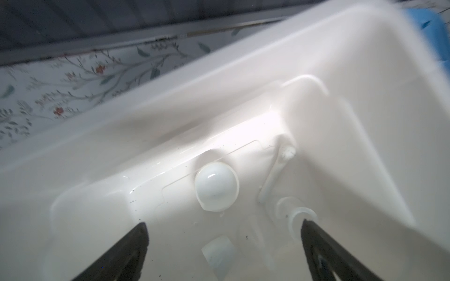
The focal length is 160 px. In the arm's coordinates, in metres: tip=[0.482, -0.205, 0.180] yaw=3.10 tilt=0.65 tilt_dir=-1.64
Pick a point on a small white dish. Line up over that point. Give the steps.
Small white dish: pixel (217, 186)
Where the gripper would land: (221, 194)
Offset right in the image ≈ -0.007 m
Offset up in the image ≈ 0.013 m
Image right, in the arm's axes = (cos(yaw), sin(yaw)) = (cos(3.10), sin(3.10)) = (-0.999, 0.042)
Image up, in the arm's axes = (-sin(yaw), cos(yaw)) = (-0.042, -0.999)
Move = offset right × image right + offset up × image up = -0.007 × (-0.999, 0.042) + 0.013 × (-0.042, -0.999) = (0.006, -0.013) m
New position = tip + move = (0.482, -0.205) + (0.006, -0.013) = (0.488, -0.218) m
Length of the move = √(0.006² + (-0.013)²) = 0.014 m
Lined up already (within 0.02 m)? 0.014 < 0.02, so yes
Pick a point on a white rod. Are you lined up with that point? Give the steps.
White rod: pixel (275, 175)
Where the gripper would land: (221, 194)
Offset right in the image ≈ 0.085 m
Offset up in the image ≈ 0.028 m
Image right, in the arm's axes = (cos(yaw), sin(yaw)) = (cos(3.10), sin(3.10)) = (-0.999, 0.042)
Image up, in the arm's axes = (-sin(yaw), cos(yaw)) = (-0.042, -0.999)
Move = offset right × image right + offset up × image up = 0.085 × (-0.999, 0.042) + 0.028 × (-0.042, -0.999) = (-0.086, -0.024) m
New position = tip + move = (0.482, -0.205) + (-0.086, -0.024) = (0.396, -0.229) m
Length of the move = √((-0.086)² + (-0.024)²) = 0.089 m
Lined up (within 0.02 m)? 0.089 ≥ 0.02, so no
